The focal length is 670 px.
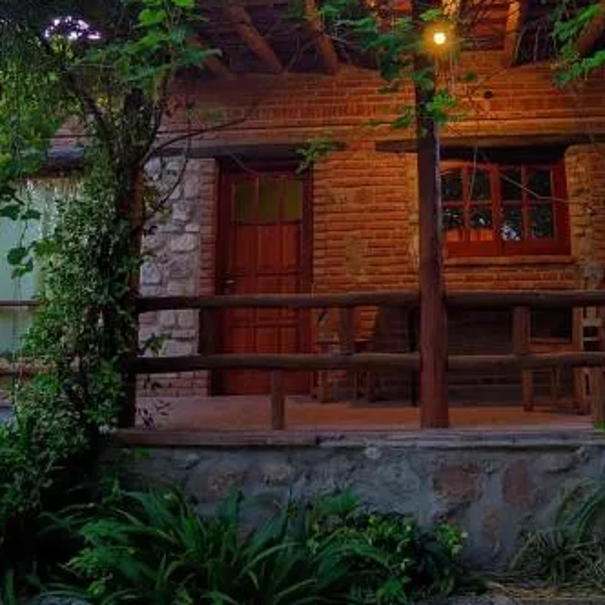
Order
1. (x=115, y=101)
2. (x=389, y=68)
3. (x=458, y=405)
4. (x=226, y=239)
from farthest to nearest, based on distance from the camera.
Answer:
(x=226, y=239) → (x=458, y=405) → (x=115, y=101) → (x=389, y=68)

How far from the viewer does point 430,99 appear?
3.50 metres

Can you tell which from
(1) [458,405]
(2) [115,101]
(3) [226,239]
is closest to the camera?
(2) [115,101]

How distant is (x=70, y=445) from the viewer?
133 inches

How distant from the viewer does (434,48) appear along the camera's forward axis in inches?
136

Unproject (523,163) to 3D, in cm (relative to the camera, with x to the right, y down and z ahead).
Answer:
(203, -127, 592)

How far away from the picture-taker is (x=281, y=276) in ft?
20.6

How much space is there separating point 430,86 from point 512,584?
7.73 feet

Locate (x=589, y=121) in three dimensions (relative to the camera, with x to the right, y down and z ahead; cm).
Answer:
(255, -160, 565)

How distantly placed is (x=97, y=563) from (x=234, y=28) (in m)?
3.34

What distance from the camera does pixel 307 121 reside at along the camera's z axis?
600cm

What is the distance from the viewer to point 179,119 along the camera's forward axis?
6.14 m

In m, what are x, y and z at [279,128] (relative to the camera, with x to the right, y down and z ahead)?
(-0.20, -1.59, 6.02)

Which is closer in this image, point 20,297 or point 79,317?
point 79,317

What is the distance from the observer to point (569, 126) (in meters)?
5.67

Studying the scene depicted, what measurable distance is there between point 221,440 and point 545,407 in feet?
7.95

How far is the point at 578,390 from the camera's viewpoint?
4647mm

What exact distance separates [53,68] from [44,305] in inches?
48.8

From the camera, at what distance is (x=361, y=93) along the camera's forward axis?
19.5 feet

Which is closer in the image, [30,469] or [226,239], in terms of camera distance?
[30,469]

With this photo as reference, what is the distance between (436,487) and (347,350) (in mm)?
981

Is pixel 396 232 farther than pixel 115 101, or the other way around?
pixel 396 232

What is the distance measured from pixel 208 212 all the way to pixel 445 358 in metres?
3.16
